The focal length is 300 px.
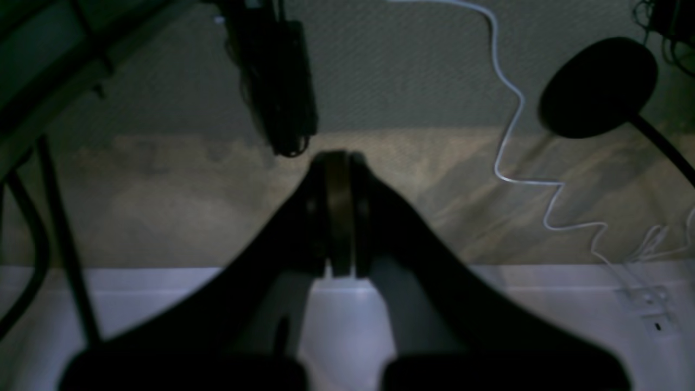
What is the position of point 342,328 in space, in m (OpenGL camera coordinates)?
(-0.022, -0.435, -0.979)

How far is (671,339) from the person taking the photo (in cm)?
101.1

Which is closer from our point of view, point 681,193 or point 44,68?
point 44,68

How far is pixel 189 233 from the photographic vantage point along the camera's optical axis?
957 mm

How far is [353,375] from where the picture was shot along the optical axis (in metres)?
0.92

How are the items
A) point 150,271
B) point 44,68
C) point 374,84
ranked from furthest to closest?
point 150,271 → point 374,84 → point 44,68

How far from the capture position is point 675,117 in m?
0.70

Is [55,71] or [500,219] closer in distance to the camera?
[55,71]

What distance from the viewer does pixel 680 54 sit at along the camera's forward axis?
59.7cm

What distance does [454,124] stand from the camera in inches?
27.45

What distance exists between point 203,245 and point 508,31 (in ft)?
3.38

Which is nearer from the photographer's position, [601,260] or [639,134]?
[639,134]

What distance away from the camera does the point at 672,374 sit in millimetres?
953

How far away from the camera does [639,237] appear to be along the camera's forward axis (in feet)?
3.39

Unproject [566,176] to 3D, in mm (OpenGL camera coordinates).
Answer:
(603, 56, -821)

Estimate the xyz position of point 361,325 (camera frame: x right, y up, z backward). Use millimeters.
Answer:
(43, -430, -987)

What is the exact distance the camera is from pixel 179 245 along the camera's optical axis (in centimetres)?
100.1

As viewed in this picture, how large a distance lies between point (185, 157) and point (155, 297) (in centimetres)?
62.6

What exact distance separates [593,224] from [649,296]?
43.4 centimetres

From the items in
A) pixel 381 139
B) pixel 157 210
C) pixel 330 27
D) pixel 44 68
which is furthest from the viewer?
pixel 157 210

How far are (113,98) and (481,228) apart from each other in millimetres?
1045

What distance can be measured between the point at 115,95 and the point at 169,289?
71.8 centimetres

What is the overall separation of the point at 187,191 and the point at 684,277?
1.82m
